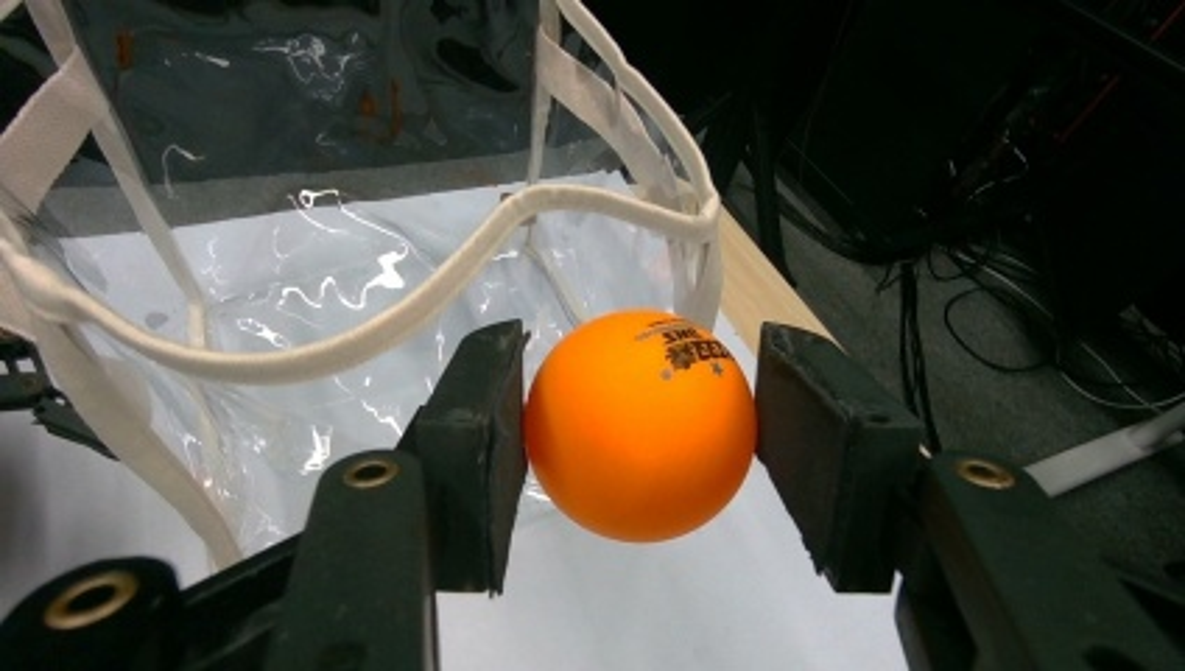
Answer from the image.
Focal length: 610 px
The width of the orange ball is thirty-three millimetres.
